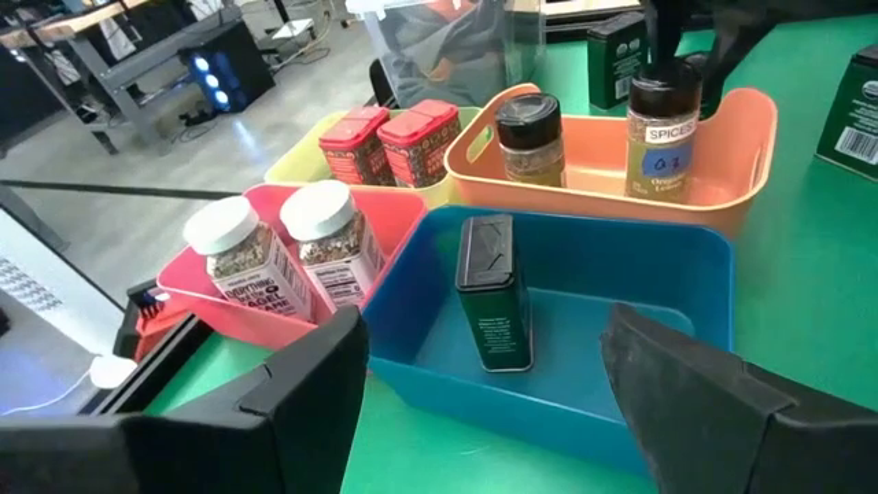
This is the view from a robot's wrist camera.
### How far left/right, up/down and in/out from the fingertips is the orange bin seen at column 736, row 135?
Right 205 mm, then up 25 mm, then forward 238 mm.

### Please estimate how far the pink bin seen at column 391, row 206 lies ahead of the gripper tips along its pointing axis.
243 mm.

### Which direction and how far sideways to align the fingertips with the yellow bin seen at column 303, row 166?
Left 153 mm.

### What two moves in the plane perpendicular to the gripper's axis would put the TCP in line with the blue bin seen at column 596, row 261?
Right 88 mm, then down 49 mm.

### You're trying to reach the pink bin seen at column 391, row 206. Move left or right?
Left.

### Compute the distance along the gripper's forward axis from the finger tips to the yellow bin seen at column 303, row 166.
356 mm.

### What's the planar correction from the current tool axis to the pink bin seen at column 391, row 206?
Left 51 mm, then down 31 mm.

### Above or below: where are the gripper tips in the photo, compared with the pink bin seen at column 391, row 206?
Below.

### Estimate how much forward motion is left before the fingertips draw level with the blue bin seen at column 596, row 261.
172 mm.

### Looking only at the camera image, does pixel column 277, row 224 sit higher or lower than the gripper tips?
Higher.

